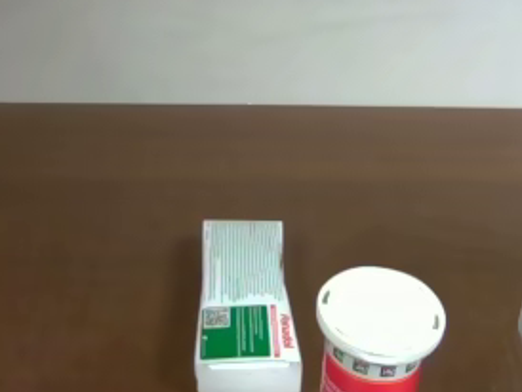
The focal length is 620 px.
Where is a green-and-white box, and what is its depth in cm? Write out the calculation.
Position in the image: (248, 360)
Edge pixels: (200, 308), (288, 308)
Size in pixels = 288 - 200 = 88 px
True size ~ 4.5 cm
Distance from the camera = focal length * true size / size in pixels = 620 * 4.5 / 88 = 31.7 cm
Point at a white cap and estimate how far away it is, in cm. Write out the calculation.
Position in the image: (380, 313)
Edge pixels: (319, 315), (444, 315)
Size in pixels = 444 - 319 = 125 px
True size ~ 3.3 cm
Distance from the camera = focal length * true size / size in pixels = 620 * 3.3 / 125 = 16.4 cm
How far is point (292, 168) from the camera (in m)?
0.51
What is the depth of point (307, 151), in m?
0.54
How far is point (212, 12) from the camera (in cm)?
57.8
